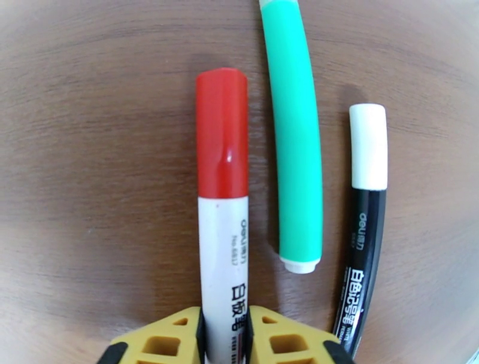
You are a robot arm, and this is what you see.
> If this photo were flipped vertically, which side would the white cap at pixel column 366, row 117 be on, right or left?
right
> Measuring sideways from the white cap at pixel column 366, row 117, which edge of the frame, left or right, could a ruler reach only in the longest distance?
left
